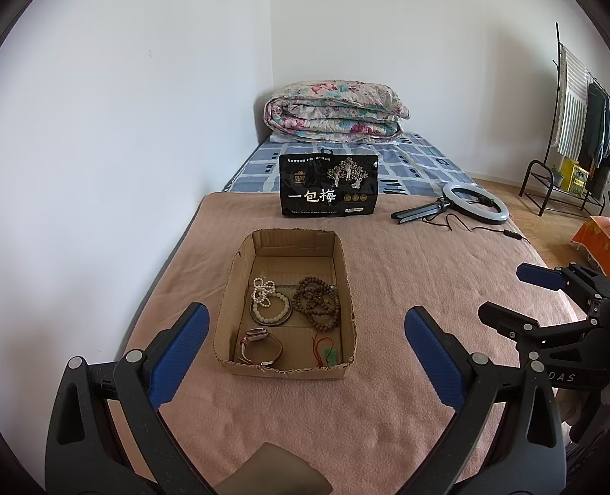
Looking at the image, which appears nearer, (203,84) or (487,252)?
(487,252)

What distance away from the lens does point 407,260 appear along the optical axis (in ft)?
1.488

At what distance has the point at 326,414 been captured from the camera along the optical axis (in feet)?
0.814

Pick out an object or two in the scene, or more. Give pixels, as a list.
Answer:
- cardboard box [345,261]

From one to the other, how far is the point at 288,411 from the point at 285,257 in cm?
28.3

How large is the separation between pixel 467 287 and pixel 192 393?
0.499m

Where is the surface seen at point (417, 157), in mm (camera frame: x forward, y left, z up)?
(996, -533, 420)

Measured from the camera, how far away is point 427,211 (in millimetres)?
570

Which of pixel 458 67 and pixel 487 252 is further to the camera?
pixel 458 67

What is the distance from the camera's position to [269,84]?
120.7 cm

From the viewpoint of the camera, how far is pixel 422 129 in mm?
1432

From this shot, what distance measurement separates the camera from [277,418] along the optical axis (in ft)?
0.800

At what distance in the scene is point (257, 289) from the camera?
390 mm

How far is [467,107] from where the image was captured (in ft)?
4.127

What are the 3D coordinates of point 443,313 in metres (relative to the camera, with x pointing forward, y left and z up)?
(0.351, -0.235, -0.114)

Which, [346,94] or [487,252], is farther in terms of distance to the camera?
[346,94]

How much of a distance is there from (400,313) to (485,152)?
1.927m

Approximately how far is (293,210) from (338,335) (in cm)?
32.6
